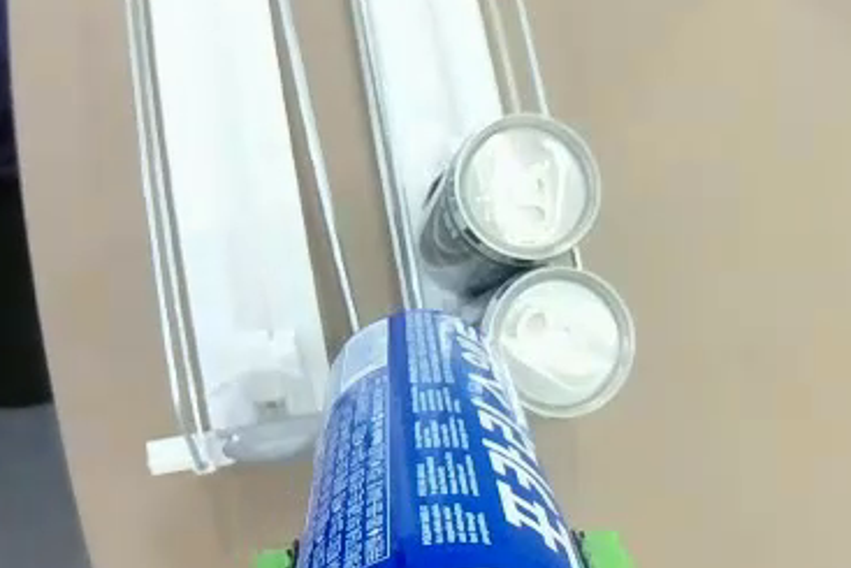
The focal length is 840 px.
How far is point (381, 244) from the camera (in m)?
0.435
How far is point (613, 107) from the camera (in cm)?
45.4
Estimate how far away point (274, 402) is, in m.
0.419
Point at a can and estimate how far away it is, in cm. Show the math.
Location: (515, 198)
Opposite edges: (473, 138), (535, 263)
Apparent size = sqrt((535 - 473)**2 + (263 - 138)**2) = 140 px
Actual size ~ 5.1 cm
Depth = focal length * actual size / apparent size = 840 * 5.1 / 140 = 30.6 cm
